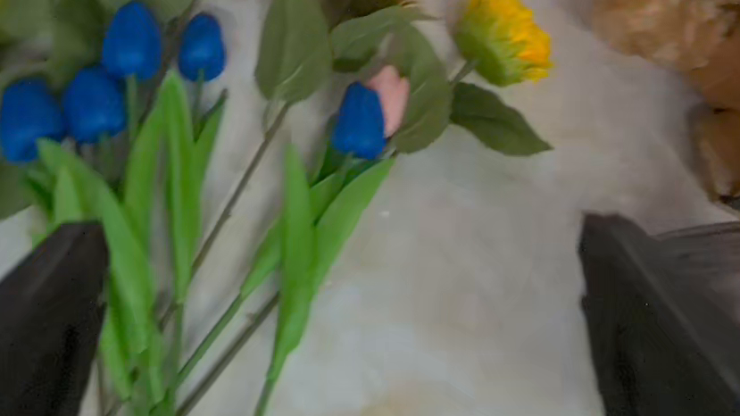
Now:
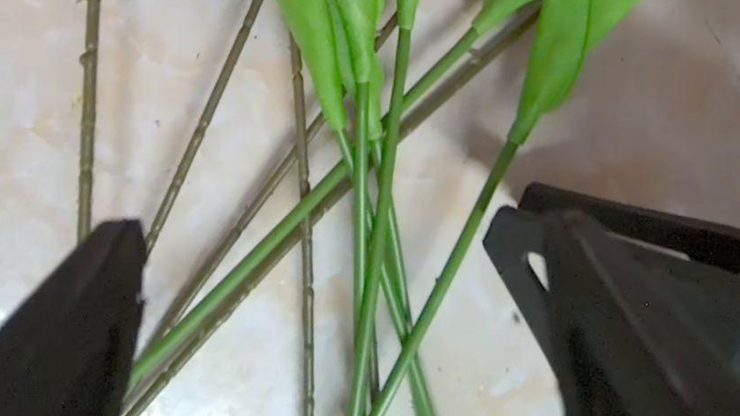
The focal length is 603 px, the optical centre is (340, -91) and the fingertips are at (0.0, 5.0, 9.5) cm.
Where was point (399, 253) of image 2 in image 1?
out of view
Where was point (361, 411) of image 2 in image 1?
out of view
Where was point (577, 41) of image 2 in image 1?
[304, 288]
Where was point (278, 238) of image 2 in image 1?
out of view
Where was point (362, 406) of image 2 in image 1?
out of view
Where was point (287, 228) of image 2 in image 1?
out of view
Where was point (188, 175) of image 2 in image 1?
out of view
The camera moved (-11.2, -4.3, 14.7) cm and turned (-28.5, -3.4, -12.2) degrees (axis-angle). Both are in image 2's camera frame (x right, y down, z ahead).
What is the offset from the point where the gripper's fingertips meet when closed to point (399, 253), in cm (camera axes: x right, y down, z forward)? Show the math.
Same point in image 1: out of view, so can't triangulate
Depth by eye ≈ 23.0 cm
Right of the camera ≈ 2.2 cm
Down from the camera ≈ 12.3 cm
From the fingertips = (right, down, depth) − fingertips = (2.2, 12.3, 23.0) − (0.0, 5.0, 9.5) = (2.2, 7.3, 13.5) cm
Between the fingers? no
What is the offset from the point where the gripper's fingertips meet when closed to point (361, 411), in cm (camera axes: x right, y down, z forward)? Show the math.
Same point in image 1: out of view, so can't triangulate
Depth by eye ≈ 22.0 cm
Right of the camera ≈ 0.7 cm
Down from the camera ≈ 17.2 cm
From the fingertips = (right, down, depth) − fingertips = (0.7, 17.2, 22.0) − (0.0, 5.0, 9.5) = (0.7, 12.2, 12.5) cm
Between the fingers? no
